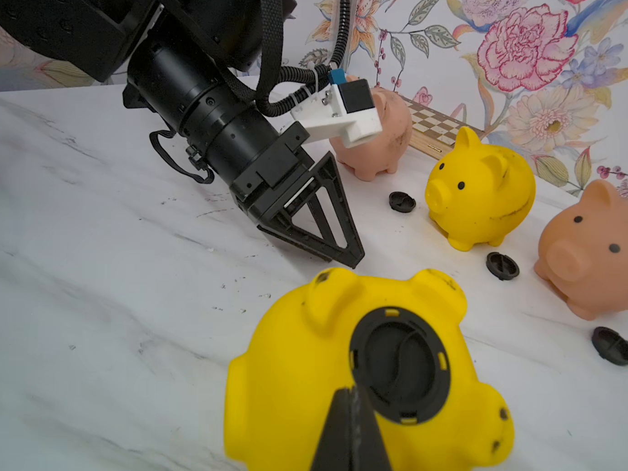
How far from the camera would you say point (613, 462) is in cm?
19.3

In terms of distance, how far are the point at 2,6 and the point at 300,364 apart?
0.217 m

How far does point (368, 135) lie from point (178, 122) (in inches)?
5.64

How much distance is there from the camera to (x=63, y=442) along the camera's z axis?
0.190 m

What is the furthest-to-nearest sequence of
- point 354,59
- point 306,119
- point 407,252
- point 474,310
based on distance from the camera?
1. point 354,59
2. point 407,252
3. point 474,310
4. point 306,119

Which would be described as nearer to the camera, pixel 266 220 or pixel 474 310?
pixel 266 220

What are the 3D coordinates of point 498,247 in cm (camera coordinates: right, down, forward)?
(22.9, 1.3, 35.3)

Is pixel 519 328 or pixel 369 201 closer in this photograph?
pixel 519 328

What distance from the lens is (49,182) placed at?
1.173 ft

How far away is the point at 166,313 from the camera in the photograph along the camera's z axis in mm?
254

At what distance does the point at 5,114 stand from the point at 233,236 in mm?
376

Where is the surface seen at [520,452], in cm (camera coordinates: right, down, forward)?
(14.2, 13.9, 19.5)

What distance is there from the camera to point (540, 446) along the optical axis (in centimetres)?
19.8

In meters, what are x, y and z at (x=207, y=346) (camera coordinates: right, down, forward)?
(-0.077, 0.076, 0.236)

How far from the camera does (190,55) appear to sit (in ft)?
0.705

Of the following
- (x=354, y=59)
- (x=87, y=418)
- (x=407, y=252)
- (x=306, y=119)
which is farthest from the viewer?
(x=354, y=59)

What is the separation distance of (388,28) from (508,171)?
1.944 ft

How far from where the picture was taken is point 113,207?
0.338m

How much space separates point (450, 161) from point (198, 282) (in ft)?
0.897

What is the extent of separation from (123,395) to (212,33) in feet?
0.717

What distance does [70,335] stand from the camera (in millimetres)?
236

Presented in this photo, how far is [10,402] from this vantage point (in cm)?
20.4

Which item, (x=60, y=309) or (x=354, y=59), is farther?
(x=354, y=59)
